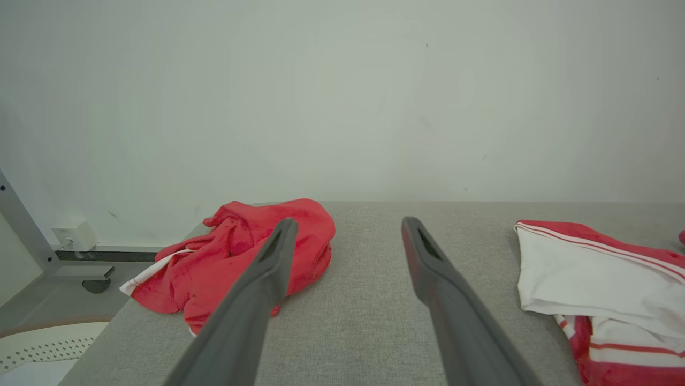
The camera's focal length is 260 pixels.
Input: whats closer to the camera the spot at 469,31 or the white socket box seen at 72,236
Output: spot at 469,31
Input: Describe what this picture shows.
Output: Two gripper fingers reach over a grey surface with a crumpled red cloth on the left and a red and white cloth on the right, in front of a plain pale wall.
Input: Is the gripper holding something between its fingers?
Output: No, there is nothing between the gripper's fingers.
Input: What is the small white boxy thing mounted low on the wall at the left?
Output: It looks like a wall socket box.
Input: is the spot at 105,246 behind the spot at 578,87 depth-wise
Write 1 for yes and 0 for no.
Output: 1
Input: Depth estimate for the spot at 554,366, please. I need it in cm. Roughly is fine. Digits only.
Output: 18
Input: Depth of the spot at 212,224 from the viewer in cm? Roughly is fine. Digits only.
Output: 37
